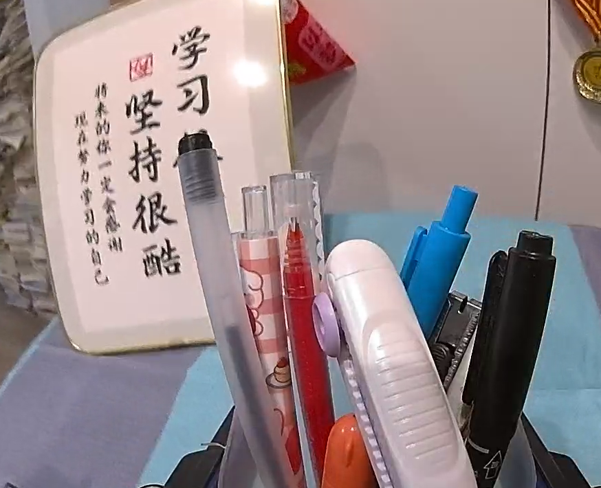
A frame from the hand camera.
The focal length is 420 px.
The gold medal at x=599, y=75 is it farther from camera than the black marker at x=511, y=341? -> yes
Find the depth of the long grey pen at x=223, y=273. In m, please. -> 0.092
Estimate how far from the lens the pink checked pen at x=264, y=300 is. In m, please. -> 0.096
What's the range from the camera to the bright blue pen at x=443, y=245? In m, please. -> 0.095
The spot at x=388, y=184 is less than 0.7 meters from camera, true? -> yes
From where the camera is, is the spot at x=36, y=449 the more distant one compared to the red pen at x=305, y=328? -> yes
